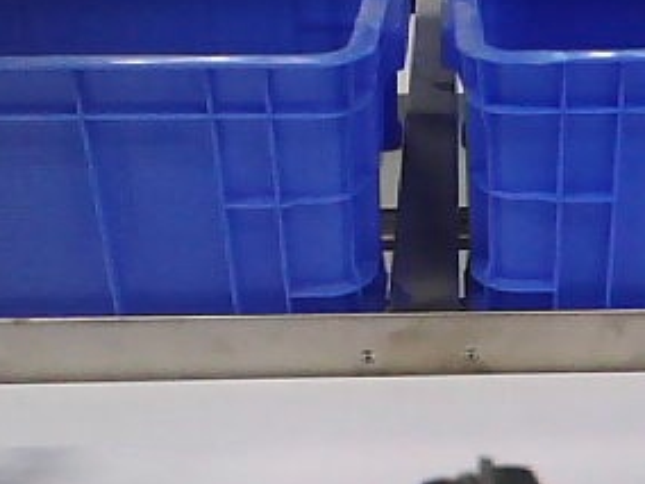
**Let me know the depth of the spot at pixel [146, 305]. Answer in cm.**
63.1 cm

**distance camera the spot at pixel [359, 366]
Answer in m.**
0.622 m

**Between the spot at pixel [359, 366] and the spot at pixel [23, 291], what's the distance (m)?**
0.186 m

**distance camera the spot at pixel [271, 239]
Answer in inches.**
23.8 in

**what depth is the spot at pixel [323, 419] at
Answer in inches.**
22.6 in

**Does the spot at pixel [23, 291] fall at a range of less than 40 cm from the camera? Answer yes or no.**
no

